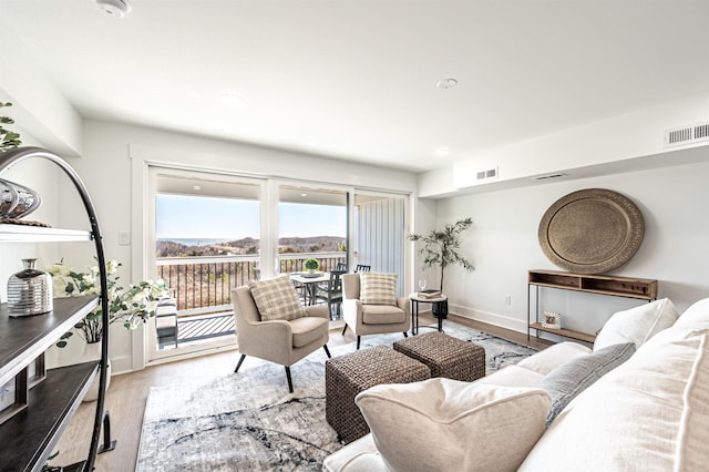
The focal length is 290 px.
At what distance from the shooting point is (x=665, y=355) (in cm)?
69

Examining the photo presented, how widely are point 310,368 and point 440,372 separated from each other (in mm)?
1309

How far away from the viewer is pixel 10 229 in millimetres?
624

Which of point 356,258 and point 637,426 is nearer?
point 637,426

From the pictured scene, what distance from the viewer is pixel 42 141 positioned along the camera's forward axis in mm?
2168

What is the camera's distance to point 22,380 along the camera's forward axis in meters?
0.94

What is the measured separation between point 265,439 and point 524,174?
344 cm

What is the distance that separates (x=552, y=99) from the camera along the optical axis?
2250 mm

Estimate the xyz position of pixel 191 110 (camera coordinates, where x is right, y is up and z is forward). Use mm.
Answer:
(-1384, 1065, 2457)

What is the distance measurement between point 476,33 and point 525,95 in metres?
0.93

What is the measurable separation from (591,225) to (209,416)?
404 cm

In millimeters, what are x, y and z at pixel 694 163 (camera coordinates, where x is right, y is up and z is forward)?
(3122, 667, 2668)

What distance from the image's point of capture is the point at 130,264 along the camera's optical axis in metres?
2.81

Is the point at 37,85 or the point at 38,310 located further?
the point at 37,85

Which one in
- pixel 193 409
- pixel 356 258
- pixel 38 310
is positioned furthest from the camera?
pixel 356 258

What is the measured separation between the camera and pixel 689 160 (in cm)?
256

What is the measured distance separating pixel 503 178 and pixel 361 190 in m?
1.89

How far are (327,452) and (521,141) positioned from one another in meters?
3.43

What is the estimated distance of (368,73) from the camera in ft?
6.29

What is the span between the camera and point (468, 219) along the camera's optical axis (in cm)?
450

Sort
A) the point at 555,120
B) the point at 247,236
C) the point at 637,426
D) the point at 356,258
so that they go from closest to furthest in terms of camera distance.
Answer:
1. the point at 637,426
2. the point at 555,120
3. the point at 247,236
4. the point at 356,258

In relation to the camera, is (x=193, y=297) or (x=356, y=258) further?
(x=356, y=258)

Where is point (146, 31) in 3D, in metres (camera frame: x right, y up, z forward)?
(-1.10, 1.08, 1.53)
